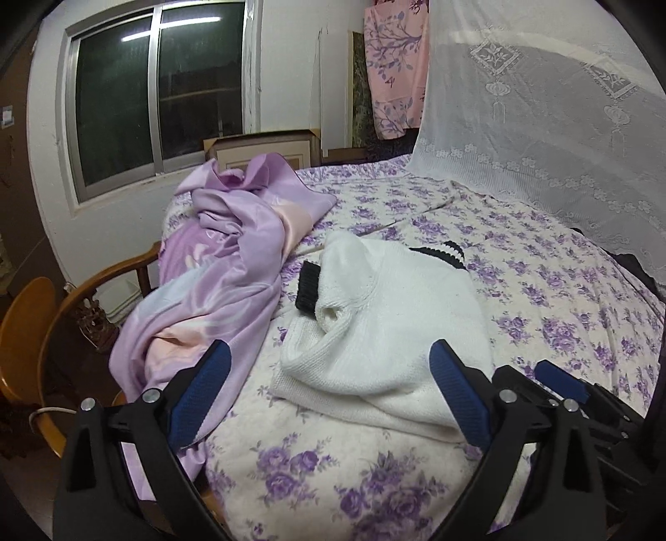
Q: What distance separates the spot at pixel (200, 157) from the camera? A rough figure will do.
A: 119 centimeters.
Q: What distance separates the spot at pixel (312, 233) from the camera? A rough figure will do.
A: 43 centimeters.
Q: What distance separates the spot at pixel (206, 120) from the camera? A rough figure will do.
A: 112 centimeters.
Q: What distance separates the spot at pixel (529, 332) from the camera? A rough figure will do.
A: 24 centimeters.
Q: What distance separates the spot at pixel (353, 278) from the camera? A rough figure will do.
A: 23 centimeters.
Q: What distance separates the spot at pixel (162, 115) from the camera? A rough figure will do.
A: 97 centimeters.
